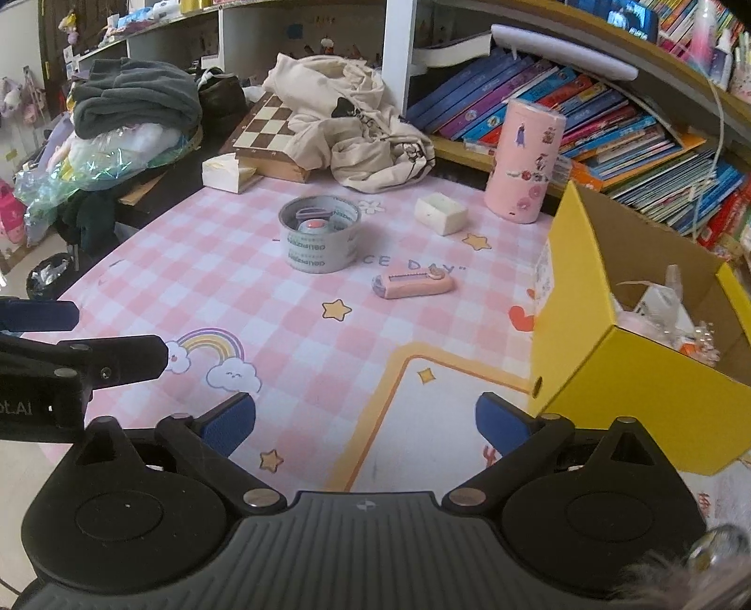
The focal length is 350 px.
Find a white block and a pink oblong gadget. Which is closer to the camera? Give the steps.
White block: at (441, 214), depth ~ 38.2 cm
Pink oblong gadget: at (413, 283), depth ~ 31.4 cm
Compare the depths: 31.4 < 38.2
Closer: pink oblong gadget
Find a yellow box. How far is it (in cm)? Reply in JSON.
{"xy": [624, 376], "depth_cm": 16.0}
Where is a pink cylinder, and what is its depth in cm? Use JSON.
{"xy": [524, 160], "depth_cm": 38.0}
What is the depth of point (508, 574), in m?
0.037
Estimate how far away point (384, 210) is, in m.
0.428
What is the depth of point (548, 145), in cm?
35.7
